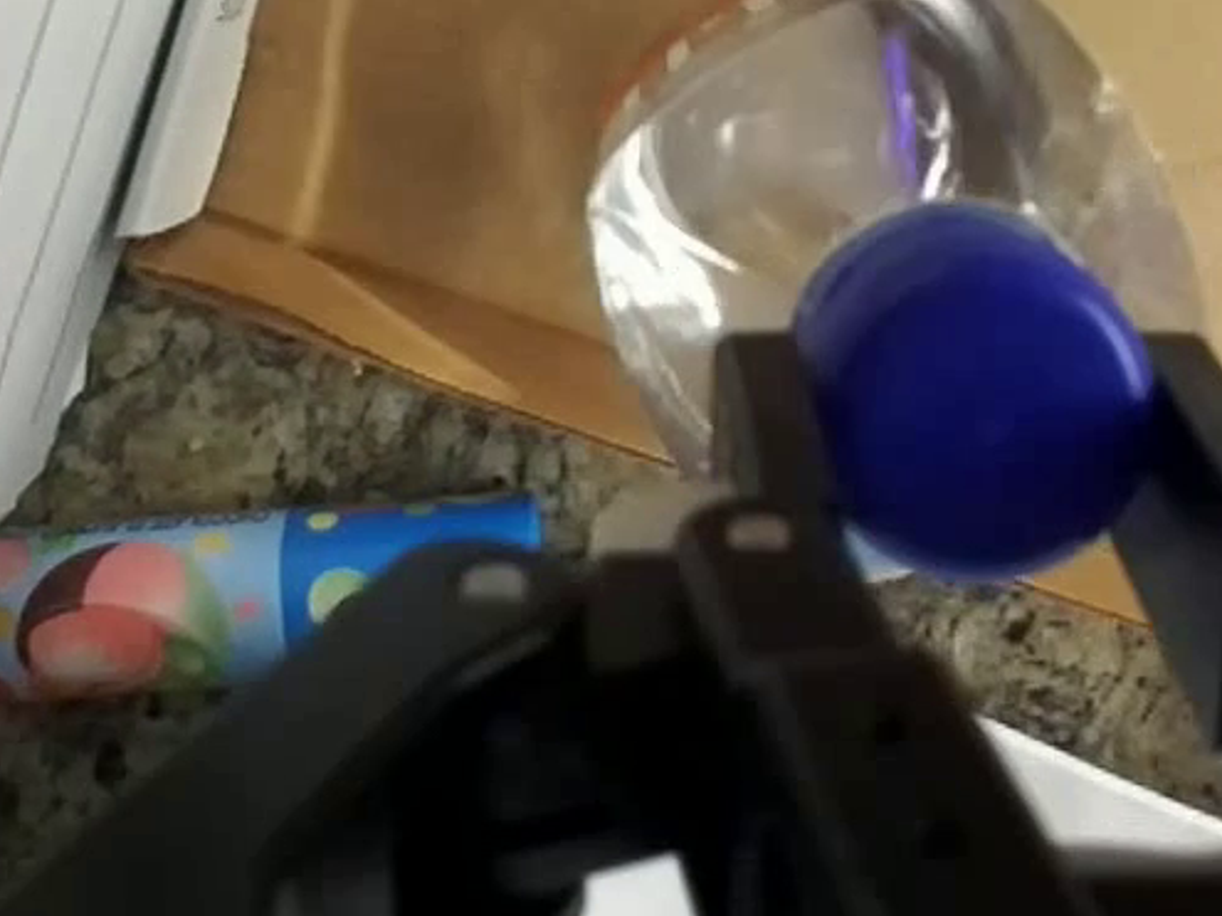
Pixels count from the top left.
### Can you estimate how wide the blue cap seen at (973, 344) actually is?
2.7 centimeters.

